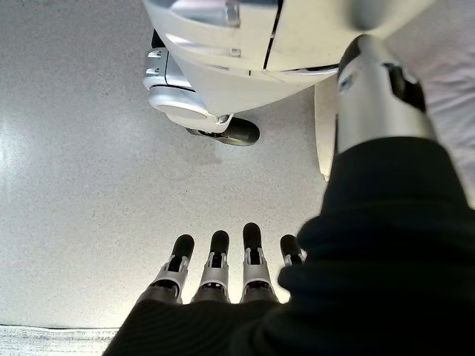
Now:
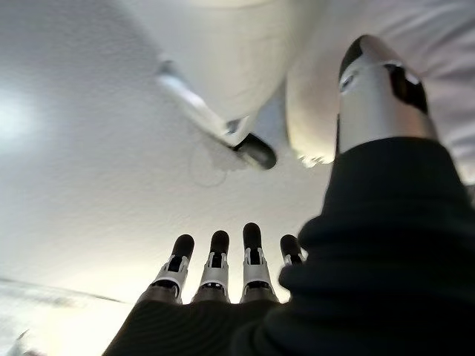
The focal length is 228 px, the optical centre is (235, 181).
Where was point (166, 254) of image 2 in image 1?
hidden
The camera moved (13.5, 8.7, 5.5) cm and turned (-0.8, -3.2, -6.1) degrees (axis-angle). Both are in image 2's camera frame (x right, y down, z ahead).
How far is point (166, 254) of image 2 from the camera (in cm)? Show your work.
In image 1: hidden, so can't triangulate
Depth by eye ≈ 63.3 cm
